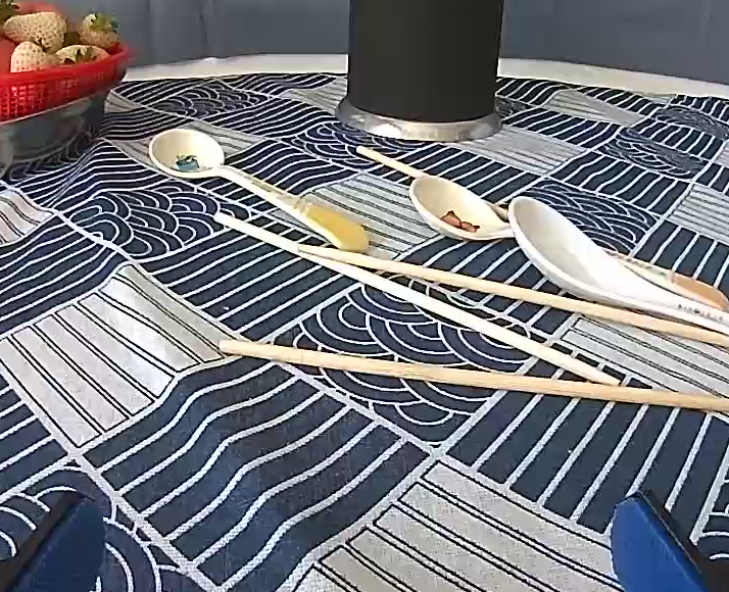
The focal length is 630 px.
(1) From the camera's point of view, is the spot at (188, 83) more than 1.2 m away?
a) No
b) Yes
Solution: a)
(2) I need to know: is the spot at (421, 237) nearer the camera than the spot at (229, 153) is?
a) No
b) Yes
Solution: b)
(3) Compared to the spot at (547, 450), how much farther from the lens is the spot at (307, 114)?
a) 0.561 m
b) 1.232 m
c) 0.255 m
d) 2.706 m
Solution: c)
(4) I want to know how far the spot at (506, 100) is from the camera.
a) 0.271 m
b) 0.502 m
c) 0.146 m
Solution: b)
(5) Give the 3D distance separating the spot at (506, 100) and the spot at (188, 83).
a) 0.269 m
b) 0.154 m
Solution: a)
(6) Could you estimate how far the spot at (78, 261) is from the camera?
a) 0.256 m
b) 0.477 m
Solution: a)
(7) Based on this photo, what's the distance between the spot at (421, 237) and the spot at (547, 450)?
a) 0.133 m
b) 0.327 m
c) 0.085 m
d) 0.209 m
Solution: a)
